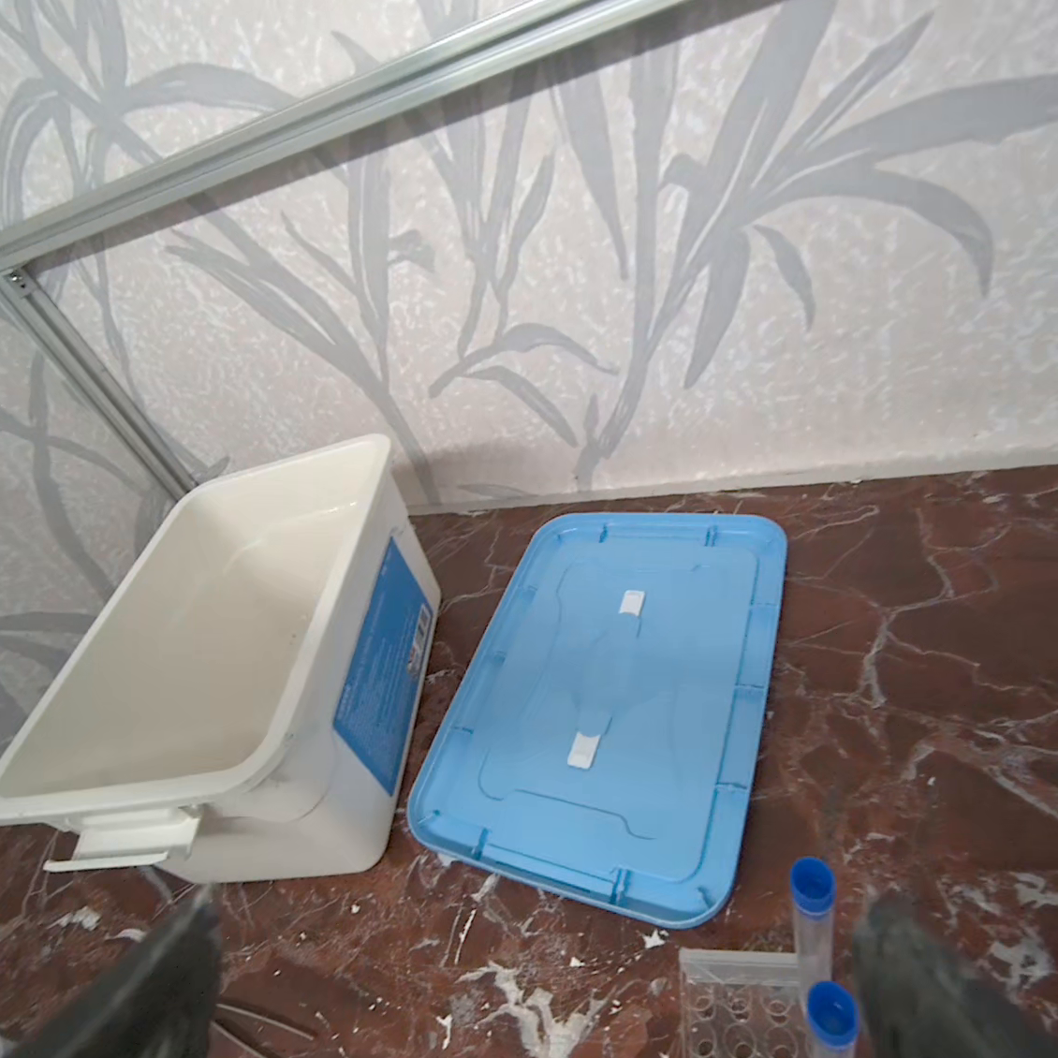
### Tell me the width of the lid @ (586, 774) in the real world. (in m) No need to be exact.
0.25

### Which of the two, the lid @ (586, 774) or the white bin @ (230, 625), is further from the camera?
white bin

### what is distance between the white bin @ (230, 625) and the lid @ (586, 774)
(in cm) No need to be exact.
39

